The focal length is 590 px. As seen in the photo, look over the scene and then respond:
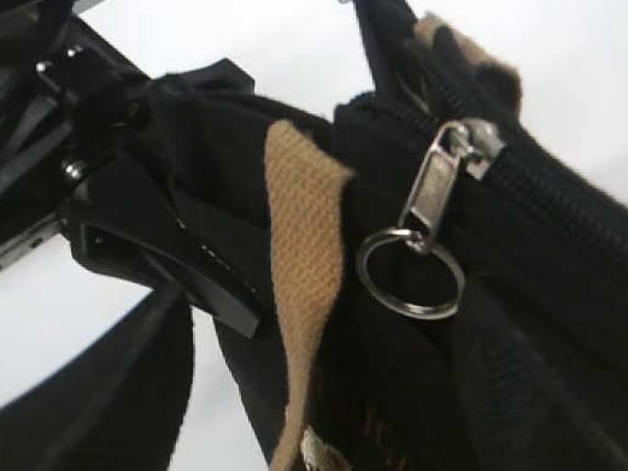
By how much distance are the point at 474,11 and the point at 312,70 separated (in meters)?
0.12

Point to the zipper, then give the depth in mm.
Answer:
(439, 196), 106 mm

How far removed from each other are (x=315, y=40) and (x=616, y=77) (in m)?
0.22

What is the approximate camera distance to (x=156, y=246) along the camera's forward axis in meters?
0.20

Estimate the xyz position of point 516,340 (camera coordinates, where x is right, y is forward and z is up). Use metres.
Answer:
(0.032, 0.093, -0.016)

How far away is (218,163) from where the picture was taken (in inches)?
6.23

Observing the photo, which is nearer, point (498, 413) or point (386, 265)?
point (498, 413)

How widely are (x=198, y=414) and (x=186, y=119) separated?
0.675 ft

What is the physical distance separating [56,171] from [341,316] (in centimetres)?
11.6

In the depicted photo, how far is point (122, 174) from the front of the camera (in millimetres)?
197

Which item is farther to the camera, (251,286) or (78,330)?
(78,330)

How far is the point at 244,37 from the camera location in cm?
48.3

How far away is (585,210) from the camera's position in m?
0.09

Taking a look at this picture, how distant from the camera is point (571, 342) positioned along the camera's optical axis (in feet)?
0.32

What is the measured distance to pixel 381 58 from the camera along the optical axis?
0.13 m

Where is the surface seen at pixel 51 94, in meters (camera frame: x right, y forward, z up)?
(-0.089, 0.202, 0.048)

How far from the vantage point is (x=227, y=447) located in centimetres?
30.0

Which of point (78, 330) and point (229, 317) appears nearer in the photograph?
point (229, 317)
